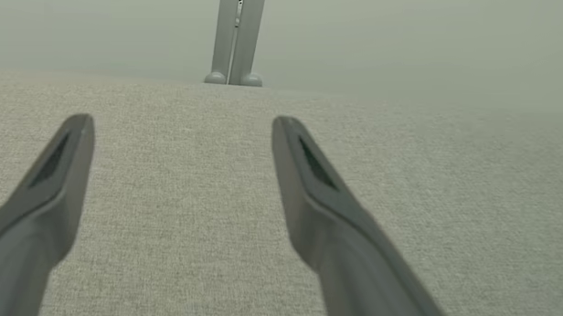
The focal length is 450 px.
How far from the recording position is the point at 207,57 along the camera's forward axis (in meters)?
0.78

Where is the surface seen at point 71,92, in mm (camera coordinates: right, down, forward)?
(-197, -61, 390)

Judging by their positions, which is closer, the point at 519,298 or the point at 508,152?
the point at 519,298

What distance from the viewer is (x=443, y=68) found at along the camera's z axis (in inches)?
35.77

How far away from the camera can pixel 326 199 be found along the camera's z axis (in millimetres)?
86

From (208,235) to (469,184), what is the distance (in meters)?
0.22

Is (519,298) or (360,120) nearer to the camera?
(519,298)

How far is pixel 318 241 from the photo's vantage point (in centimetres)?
8.6

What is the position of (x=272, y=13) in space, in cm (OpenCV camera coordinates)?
(-1.2, -25.0, 76.5)

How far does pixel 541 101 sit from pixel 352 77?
1.306ft

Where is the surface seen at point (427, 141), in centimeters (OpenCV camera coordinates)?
(12.8, -1.7, 44.4)

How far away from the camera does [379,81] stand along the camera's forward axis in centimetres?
89.4

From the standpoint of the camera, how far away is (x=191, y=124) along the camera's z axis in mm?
380

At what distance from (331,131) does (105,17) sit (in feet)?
1.57

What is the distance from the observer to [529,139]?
495mm

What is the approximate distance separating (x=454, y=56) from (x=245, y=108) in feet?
1.96

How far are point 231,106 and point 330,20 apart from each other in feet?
1.43

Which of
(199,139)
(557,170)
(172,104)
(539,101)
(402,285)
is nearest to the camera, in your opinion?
(402,285)

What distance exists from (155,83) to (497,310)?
1.080 ft

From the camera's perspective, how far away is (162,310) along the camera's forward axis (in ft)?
0.77

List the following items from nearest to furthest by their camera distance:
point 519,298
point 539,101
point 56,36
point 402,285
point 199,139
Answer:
point 402,285, point 519,298, point 199,139, point 56,36, point 539,101

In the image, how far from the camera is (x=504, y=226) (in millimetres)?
355

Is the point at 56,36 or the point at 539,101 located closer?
the point at 56,36
